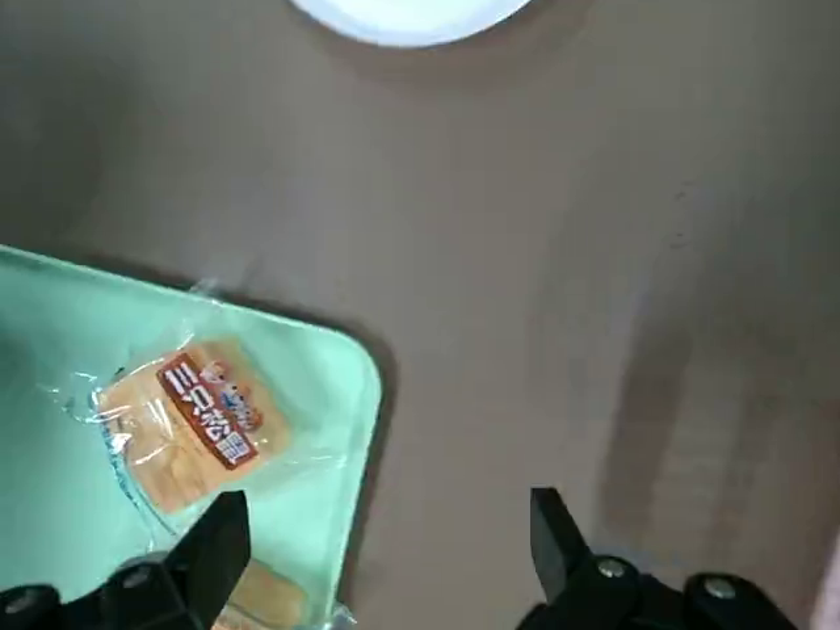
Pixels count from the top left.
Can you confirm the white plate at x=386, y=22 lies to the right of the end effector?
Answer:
no
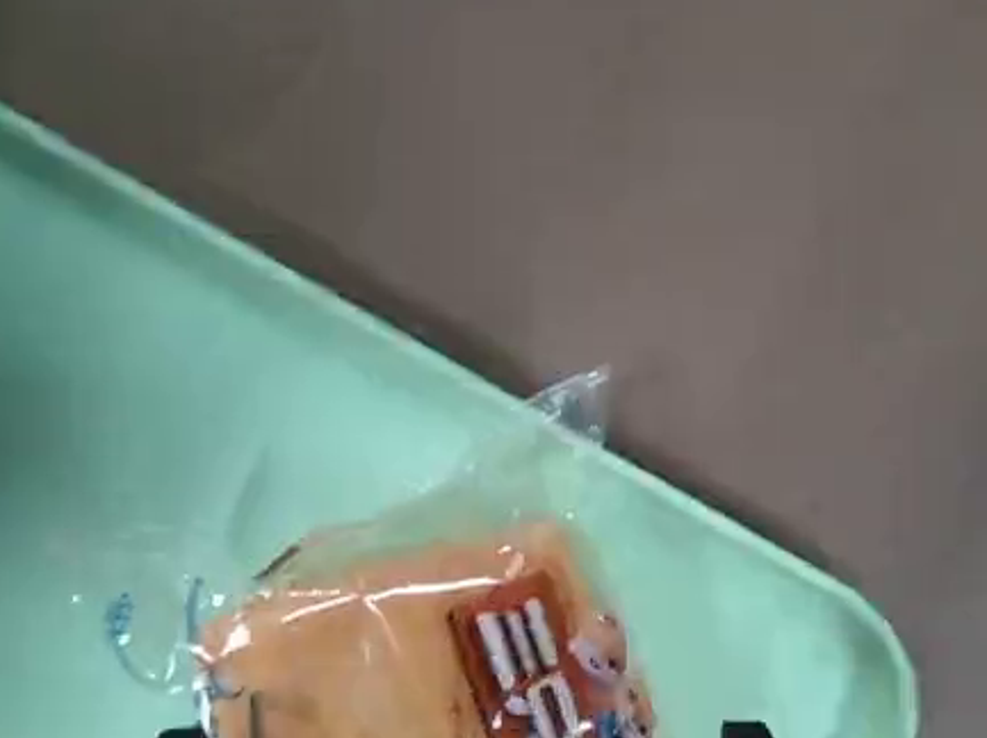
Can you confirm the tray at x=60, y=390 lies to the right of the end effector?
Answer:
no
